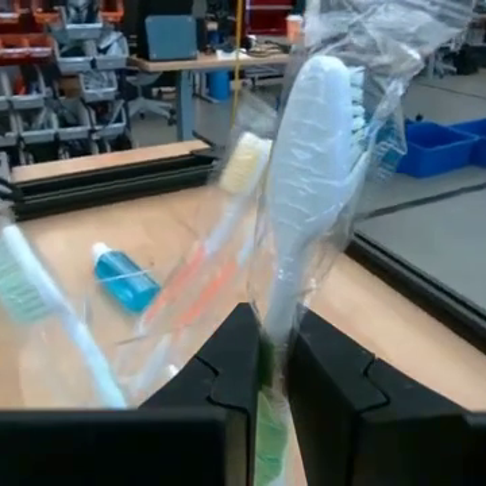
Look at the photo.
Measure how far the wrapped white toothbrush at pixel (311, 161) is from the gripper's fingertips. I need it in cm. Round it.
4 centimeters
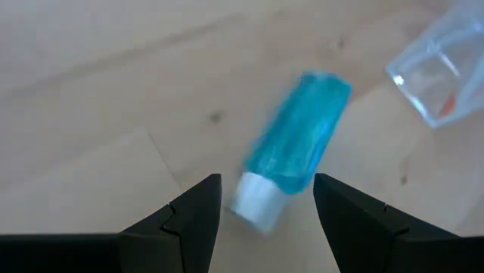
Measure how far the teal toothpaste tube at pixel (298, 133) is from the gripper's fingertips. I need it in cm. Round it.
3 centimeters
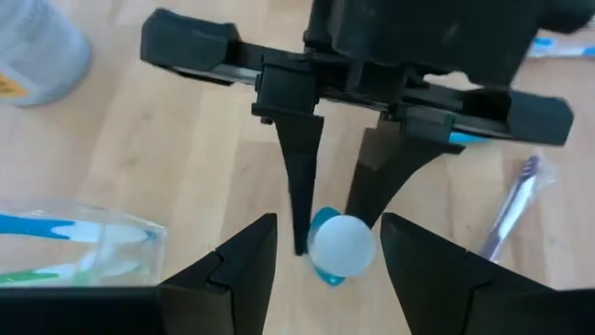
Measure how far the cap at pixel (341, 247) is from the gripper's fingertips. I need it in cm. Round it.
1 centimeter
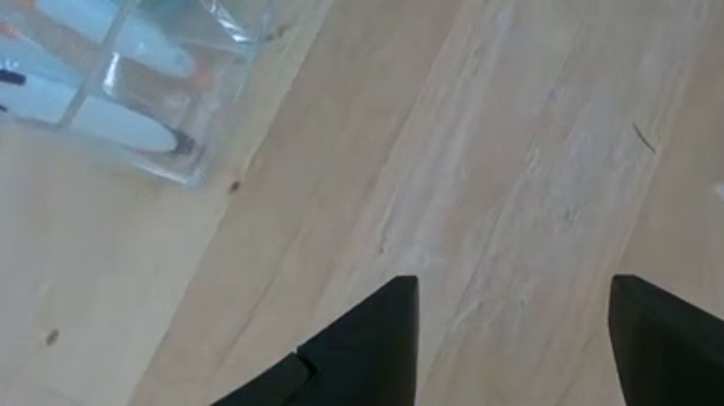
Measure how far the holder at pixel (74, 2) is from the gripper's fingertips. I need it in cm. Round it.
16 centimeters
